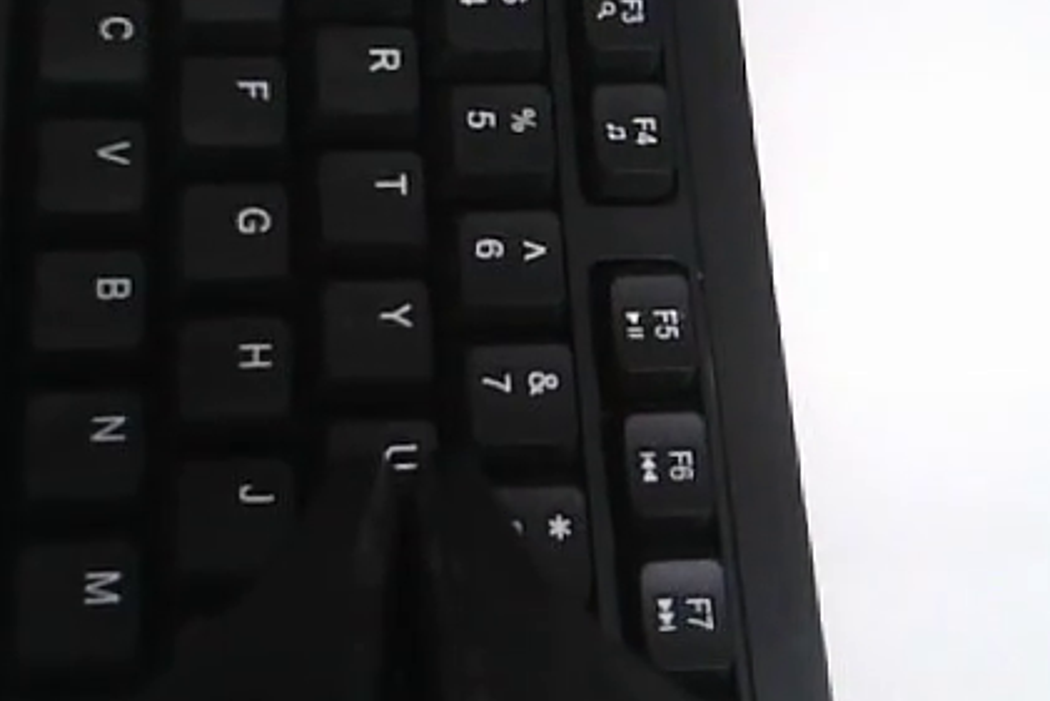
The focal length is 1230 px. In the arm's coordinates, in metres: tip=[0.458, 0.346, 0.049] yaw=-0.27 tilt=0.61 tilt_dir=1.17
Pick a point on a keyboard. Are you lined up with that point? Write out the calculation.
Keyboard: pixel (248, 106)
Where the gripper would land if lowered vertically: (366, 598)
Offset right in the picture ~ -0.018 m
Offset up in the picture ~ 0.066 m
Picture right, in the arm's axes = (cos(yaw), sin(yaw)) = (cos(-0.27), sin(-0.27)) = (0.964, -0.267)
Picture up, in the arm's axes = (-sin(yaw), cos(yaw)) = (0.267, 0.964)
Move = offset right * picture right + offset up * picture up = -0.018 * (0.964, -0.267) + 0.066 * (0.267, 0.964) = (0.000, 0.068) m
New position = tip + move = (0.458, 0.346) + (0.000, 0.068) = (0.458, 0.414) m
Distance to move = sqrt(0.000**2 + 0.068**2) = 0.068 m
Lined up (within 0.02 m)? 0.068 >= 0.02, so no
